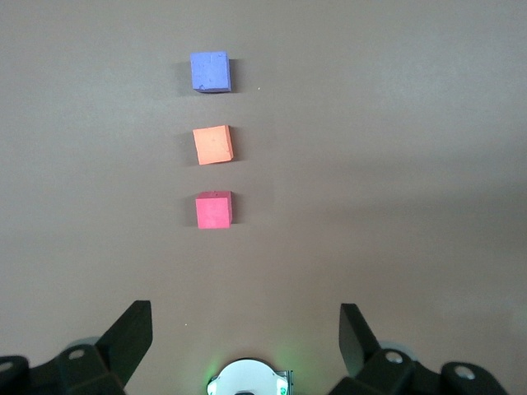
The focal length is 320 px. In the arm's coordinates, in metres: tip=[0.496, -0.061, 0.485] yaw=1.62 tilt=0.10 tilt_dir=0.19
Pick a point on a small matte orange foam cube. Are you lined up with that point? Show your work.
Small matte orange foam cube: pixel (212, 140)
Going straight down, the gripper lands at: (257, 185)
Gap right in the picture ≈ -0.077 m
Gap up in the picture ≈ 0.092 m
Picture right, in the arm's axes = (cos(yaw), sin(yaw)) = (cos(1.62), sin(1.62)) = (-0.049, 0.999)
Picture up, in the arm's axes = (-sin(yaw), cos(yaw)) = (-0.999, -0.049)
Move = gap right × picture right + gap up × picture up = -0.077 × (-0.049, 0.999) + 0.092 × (-0.999, -0.049) = (-0.088, -0.081) m
Target = tip + move = (0.496, -0.061) + (-0.088, -0.081) = (0.408, -0.142) m
Length of the move = √((-0.088)² + (-0.081)²) = 0.120 m
Lined up (within 0.02 m)? 0.120 ≥ 0.02, so no
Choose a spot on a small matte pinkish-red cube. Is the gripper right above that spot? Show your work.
Small matte pinkish-red cube: pixel (212, 205)
Going straight down, the gripper lands at: (257, 185)
Gap right in the picture ≈ -0.083 m
Gap up in the picture ≈ -0.027 m
Picture right, in the arm's axes = (cos(yaw), sin(yaw)) = (cos(1.62), sin(1.62)) = (-0.049, 0.999)
Picture up, in the arm's axes = (-sin(yaw), cos(yaw)) = (-0.999, -0.049)
Move = gap right × picture right + gap up × picture up = -0.083 × (-0.049, 0.999) + (-0.027) × (-0.999, -0.049) = (0.031, -0.082) m
Target = tip + move = (0.496, -0.061) + (0.031, -0.082) = (0.527, -0.143) m
Length of the move = √(0.031² + (-0.082)²) = 0.088 m
Lined up (within 0.02 m)? 0.088 ≥ 0.02, so no
